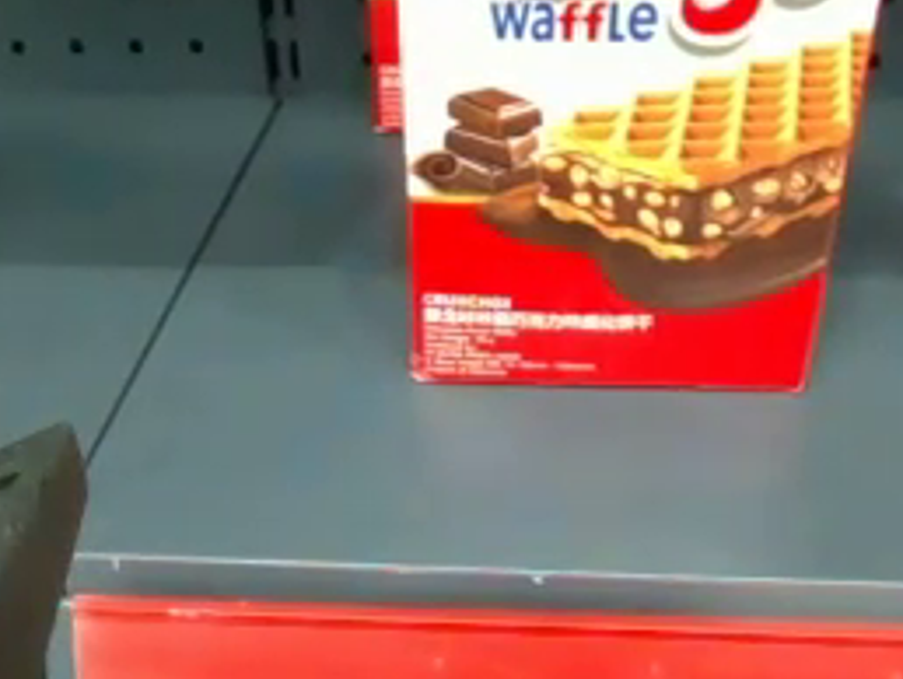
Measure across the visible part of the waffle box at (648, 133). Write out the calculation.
Physical size ≈ 9.6 cm
Edge pixels: (407, 133), (855, 133)
Apparent size = 855 - 407 = 448 px
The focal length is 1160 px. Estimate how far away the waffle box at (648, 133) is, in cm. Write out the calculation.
Distance from the camera = focal length * physical size / apparent size = 1160 * 9.6 / 448 = 24.9 cm
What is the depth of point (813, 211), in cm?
25.5
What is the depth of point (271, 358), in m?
0.299
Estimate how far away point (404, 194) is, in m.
0.377
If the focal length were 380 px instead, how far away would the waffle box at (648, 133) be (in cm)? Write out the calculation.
Distance from the camera = focal length * physical size / apparent size = 380 * 9.6 / 448 = 8.1 cm
